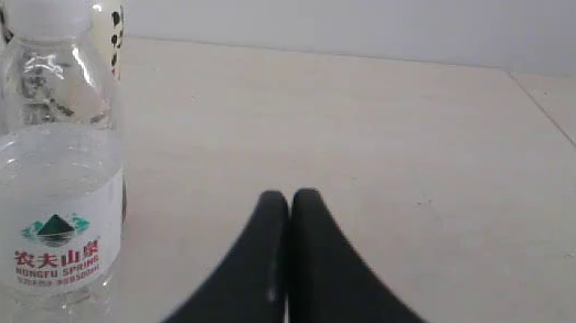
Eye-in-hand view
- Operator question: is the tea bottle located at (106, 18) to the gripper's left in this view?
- yes
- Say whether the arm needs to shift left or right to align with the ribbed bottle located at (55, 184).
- left
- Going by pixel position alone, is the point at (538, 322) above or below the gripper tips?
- below
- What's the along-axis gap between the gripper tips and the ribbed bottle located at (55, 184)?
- 10.8 cm
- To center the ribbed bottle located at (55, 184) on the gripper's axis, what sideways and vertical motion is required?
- 10.3 cm to the left, 5.3 cm down
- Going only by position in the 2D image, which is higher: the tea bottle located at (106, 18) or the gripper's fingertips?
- the tea bottle located at (106, 18)
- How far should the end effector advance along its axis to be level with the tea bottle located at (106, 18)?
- 19.6 cm
